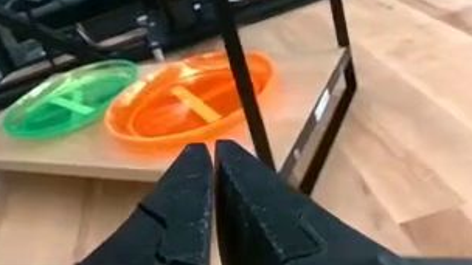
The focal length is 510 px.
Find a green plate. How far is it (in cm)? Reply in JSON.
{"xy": [65, 104], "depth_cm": 57.1}
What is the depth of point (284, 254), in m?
0.061
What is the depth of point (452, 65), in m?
0.464
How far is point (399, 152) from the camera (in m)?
0.383
